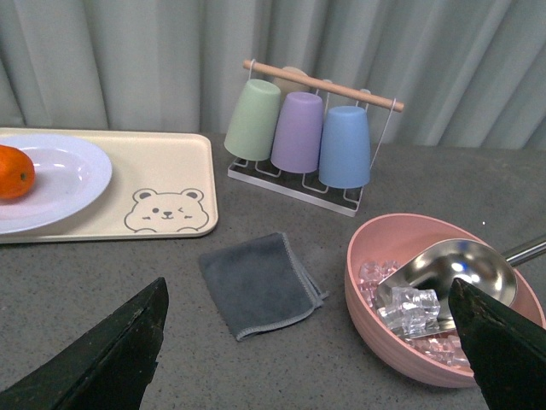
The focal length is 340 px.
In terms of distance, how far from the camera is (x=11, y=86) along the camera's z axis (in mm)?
597

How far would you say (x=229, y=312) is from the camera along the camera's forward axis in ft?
1.254

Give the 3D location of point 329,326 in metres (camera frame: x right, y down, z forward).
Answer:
(0.065, 0.136, 0.392)

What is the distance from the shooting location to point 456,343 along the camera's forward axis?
9.2 cm

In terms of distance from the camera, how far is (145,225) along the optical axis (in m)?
0.471

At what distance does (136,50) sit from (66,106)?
0.564 feet

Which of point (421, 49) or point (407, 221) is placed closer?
point (407, 221)

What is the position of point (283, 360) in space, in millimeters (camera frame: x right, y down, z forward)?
(11, 158, 354)

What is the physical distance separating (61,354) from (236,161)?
1.814 feet

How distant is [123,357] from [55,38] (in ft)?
2.092

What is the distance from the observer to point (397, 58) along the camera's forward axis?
2.263 feet

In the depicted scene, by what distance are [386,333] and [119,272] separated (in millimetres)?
310

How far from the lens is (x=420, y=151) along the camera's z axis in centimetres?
78.4

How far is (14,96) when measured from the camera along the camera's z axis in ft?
1.978

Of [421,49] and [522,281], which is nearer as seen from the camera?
[522,281]

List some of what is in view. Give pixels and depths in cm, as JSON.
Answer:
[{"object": "cup rack", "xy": [333, 88], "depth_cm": 51.9}, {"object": "grey cloth", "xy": [261, 281], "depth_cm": 41.9}, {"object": "plate", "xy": [64, 184], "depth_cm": 51.2}, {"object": "orange", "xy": [14, 172], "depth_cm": 44.2}]

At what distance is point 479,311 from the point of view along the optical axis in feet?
0.284

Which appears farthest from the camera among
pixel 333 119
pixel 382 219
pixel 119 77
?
pixel 119 77
